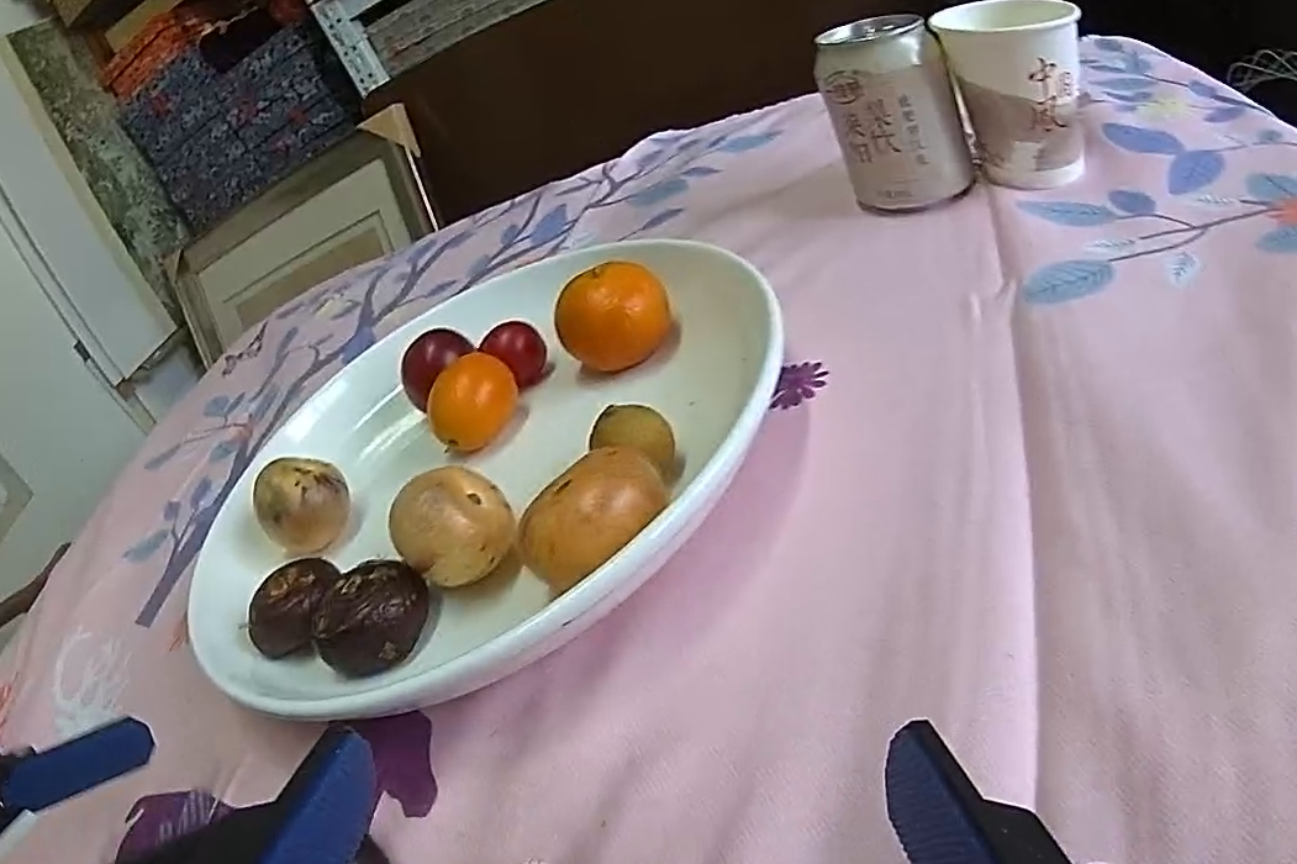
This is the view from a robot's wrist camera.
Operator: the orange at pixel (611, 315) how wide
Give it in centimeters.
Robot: 4.6 cm
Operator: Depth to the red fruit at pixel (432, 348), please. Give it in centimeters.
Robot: 32.6 cm
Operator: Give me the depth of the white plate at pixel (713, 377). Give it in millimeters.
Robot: 273 mm
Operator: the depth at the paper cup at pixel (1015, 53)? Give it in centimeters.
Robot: 24.6 cm
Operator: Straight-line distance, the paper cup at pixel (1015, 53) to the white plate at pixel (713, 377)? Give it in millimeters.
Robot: 200 mm
